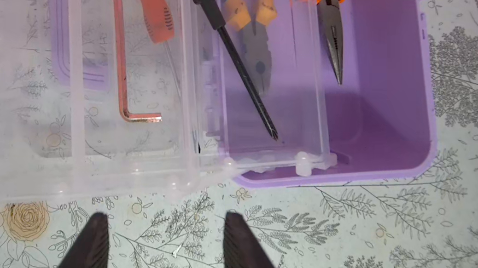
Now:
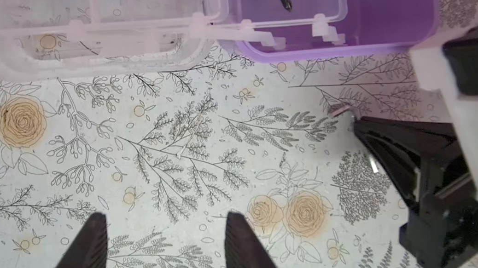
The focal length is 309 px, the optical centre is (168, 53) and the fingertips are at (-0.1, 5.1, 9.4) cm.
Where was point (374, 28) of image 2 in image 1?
[374, 135]
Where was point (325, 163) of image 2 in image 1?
out of view
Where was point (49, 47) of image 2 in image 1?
[54, 145]
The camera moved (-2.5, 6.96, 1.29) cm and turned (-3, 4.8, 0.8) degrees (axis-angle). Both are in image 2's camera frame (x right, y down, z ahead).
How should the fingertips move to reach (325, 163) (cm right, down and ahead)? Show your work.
In image 1: out of view, so can't triangulate
Estimated depth ~ 28.7 cm
Right of the camera ~ 14.7 cm
Down from the camera ~ 9.6 cm
From the fingertips = (right, down, depth) - fingertips = (14.7, 9.6, 28.7) - (-0.1, 5.1, 9.4) = (14.8, 4.5, 19.3) cm
If I closed now, would that point be between the fingertips? no
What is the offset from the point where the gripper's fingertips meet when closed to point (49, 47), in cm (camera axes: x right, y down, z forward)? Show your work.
In image 1: (54, 145)
Lens distortion: small, but non-square pixels can throw off triangulation
Estimated depth ~ 26.1 cm
Right of the camera = (x - centre x) * depth / focal length = (49 - 168) * 26.1 / 309 = -10.1 cm
Down from the camera = (y - centre y) * depth / focal length = (47 - 53) * 26.1 / 309 = -0.5 cm
From the fingertips = (right, down, depth) - fingertips = (-10.1, -0.5, 26.1) - (-0.1, 5.1, 9.4) = (-10.0, -5.6, 16.7) cm
If I closed now, would that point be between the fingertips? no
